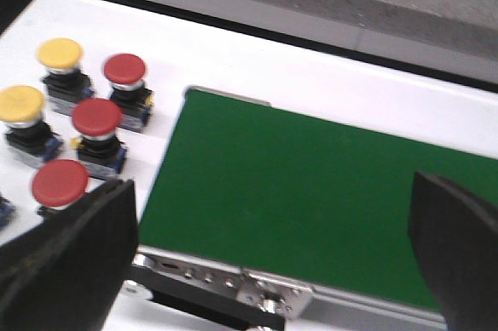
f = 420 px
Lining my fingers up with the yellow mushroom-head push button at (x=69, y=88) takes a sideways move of 18.8 cm left.
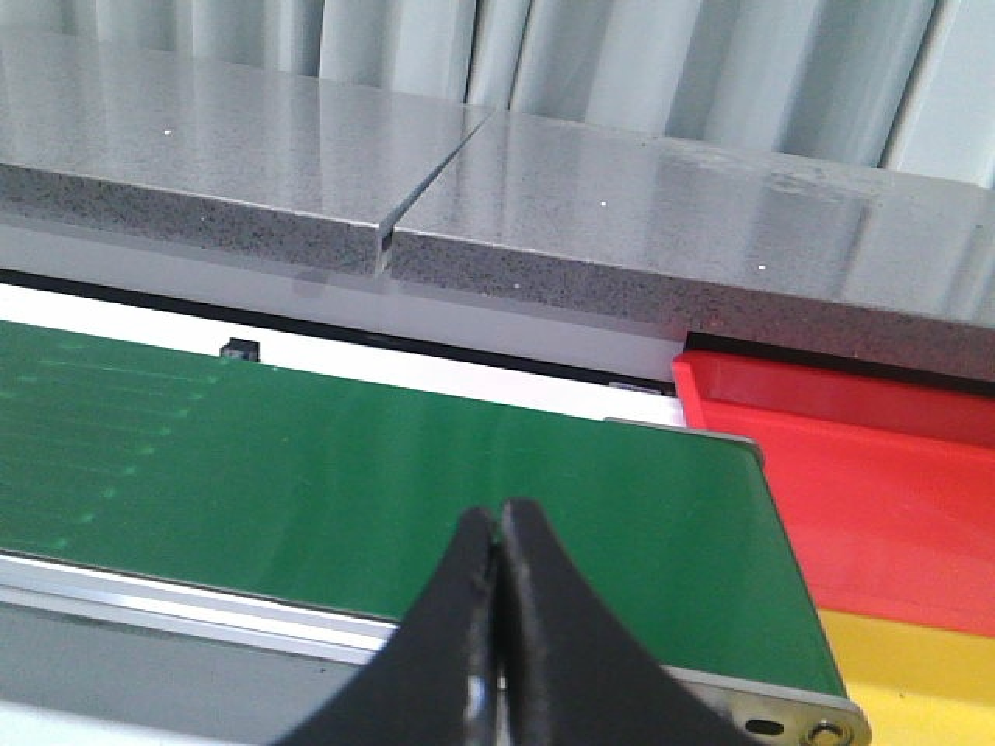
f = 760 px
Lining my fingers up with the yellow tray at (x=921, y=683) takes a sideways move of 17.8 cm right.
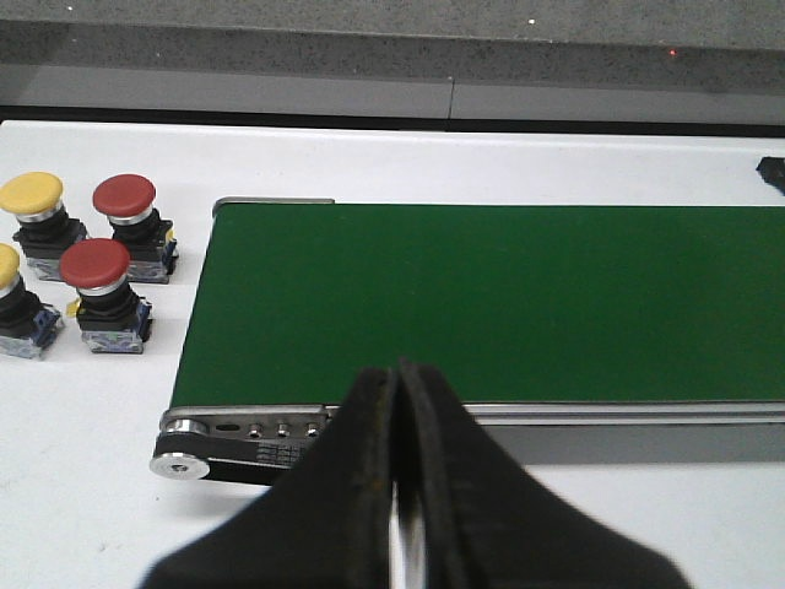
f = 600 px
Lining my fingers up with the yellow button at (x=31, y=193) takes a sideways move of 22.5 cm left.
